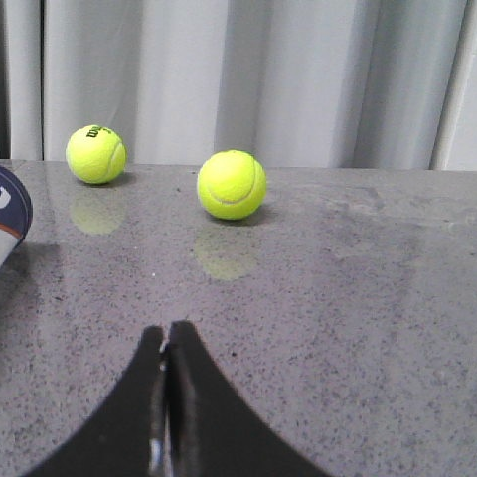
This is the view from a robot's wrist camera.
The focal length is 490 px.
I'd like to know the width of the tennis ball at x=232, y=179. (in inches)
2.5
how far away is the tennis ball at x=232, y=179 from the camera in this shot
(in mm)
447
